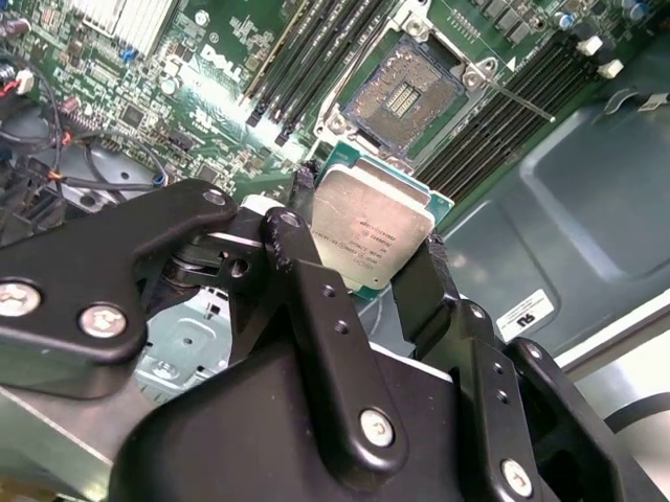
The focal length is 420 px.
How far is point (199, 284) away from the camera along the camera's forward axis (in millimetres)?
103

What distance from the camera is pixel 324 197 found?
138 millimetres

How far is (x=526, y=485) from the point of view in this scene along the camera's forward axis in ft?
0.222

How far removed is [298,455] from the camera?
6.1 cm

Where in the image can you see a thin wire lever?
(513, 98)

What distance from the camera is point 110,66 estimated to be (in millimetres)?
249

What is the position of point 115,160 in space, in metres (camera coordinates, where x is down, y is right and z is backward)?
(-0.064, -0.158, -0.299)

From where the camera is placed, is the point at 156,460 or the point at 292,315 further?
the point at 292,315

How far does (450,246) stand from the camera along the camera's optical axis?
0.300 m

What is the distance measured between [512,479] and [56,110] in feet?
1.006

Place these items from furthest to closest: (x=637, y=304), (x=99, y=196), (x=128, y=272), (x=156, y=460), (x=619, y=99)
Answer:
(x=99, y=196), (x=619, y=99), (x=637, y=304), (x=128, y=272), (x=156, y=460)

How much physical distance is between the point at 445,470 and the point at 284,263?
52 millimetres

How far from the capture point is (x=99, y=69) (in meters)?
0.250

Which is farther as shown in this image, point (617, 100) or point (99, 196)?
point (99, 196)

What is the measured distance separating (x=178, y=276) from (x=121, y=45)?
21.0 cm

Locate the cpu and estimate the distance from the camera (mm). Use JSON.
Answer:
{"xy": [370, 225], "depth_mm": 144}

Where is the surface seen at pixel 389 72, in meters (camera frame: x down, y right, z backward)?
(-0.105, 0.034, -0.246)

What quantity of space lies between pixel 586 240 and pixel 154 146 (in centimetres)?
26.7

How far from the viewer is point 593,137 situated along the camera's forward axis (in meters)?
0.244
